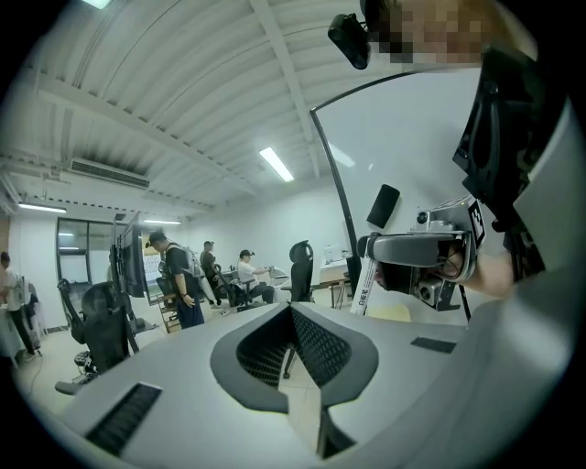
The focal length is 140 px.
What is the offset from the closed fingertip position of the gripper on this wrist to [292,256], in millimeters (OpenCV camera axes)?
(18, 157, 1021)

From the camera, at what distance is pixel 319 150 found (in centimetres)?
256.8

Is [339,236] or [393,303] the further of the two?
[339,236]

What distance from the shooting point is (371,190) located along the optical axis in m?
0.36

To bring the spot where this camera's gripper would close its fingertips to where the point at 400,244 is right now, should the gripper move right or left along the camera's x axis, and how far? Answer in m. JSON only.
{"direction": "right", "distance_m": 0.103}

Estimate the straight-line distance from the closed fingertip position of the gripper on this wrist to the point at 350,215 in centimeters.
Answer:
35.6

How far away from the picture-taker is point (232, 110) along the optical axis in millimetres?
1343

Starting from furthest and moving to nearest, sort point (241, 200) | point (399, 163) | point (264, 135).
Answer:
point (241, 200) > point (264, 135) > point (399, 163)

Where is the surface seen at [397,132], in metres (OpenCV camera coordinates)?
(0.332, -0.304, 0.304)

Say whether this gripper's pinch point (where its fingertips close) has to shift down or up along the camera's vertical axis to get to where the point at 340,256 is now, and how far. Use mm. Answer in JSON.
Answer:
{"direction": "down", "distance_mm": 396}

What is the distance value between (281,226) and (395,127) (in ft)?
10.94

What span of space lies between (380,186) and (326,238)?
118.83 inches

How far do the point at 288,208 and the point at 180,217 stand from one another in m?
3.81

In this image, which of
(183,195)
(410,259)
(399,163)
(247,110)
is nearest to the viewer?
(410,259)

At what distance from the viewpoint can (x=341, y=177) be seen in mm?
410

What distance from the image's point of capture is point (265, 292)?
8.439ft

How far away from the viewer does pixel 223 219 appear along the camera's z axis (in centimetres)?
405.0

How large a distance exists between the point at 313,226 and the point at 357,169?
9.930ft

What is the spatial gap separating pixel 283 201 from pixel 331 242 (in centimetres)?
164.1

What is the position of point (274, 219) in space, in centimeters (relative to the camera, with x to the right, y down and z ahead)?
(-40.2, -32.5, 365.2)

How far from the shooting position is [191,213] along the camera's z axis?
4.25 meters

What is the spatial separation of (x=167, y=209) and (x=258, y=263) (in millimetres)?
3111

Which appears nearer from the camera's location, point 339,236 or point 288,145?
point 288,145

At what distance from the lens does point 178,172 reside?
216.9 centimetres

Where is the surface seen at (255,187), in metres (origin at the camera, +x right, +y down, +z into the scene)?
(-0.937, -1.244, 3.731)

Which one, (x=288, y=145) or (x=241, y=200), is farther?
(x=241, y=200)

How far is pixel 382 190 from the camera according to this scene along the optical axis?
1.052 ft
